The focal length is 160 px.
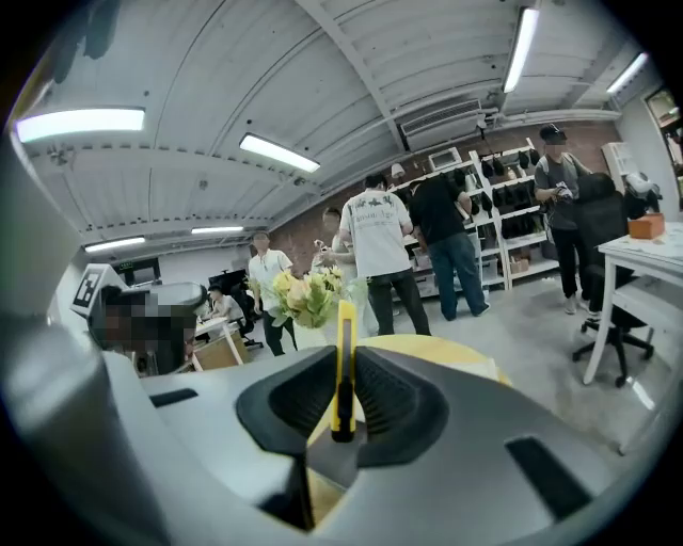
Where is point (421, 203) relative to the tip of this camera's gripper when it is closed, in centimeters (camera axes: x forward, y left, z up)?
(139.8, -77.4, 74.3)

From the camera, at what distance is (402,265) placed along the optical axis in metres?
1.182

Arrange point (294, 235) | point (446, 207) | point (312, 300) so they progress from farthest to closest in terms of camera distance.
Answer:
point (294, 235), point (446, 207), point (312, 300)

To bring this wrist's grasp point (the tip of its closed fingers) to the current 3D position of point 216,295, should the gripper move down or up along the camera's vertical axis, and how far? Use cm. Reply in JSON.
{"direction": "down", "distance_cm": 35.3}

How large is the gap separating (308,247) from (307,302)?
3981 mm

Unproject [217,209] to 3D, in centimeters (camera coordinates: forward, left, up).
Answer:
(284.1, 282.4, 132.4)

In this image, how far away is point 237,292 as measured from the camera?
244.9 cm

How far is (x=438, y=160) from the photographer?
73.21 inches

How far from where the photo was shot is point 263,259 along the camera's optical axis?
1590 millimetres

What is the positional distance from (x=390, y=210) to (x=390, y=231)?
0.167m

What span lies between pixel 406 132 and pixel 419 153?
0.652m

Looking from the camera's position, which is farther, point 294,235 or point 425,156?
point 294,235

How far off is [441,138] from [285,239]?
438.5cm

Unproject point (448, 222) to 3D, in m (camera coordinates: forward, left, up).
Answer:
(1.398, -1.006, 0.470)

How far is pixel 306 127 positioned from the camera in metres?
1.710

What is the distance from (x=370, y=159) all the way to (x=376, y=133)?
675 millimetres

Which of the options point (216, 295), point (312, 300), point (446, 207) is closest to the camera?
point (312, 300)

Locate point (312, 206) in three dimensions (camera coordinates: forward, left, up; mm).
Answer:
(3709, 832, 1548)

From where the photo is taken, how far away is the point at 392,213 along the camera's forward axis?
3.807ft

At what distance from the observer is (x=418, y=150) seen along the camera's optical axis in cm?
234.2

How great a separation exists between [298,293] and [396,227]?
105.5 cm

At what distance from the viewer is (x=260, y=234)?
5.181 feet

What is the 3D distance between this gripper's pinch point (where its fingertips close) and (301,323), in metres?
0.256

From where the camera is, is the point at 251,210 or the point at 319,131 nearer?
the point at 319,131

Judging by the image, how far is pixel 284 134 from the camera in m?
1.715

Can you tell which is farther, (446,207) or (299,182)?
(299,182)

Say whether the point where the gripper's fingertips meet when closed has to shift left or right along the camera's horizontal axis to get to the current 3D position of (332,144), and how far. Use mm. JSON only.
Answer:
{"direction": "left", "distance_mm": 222}
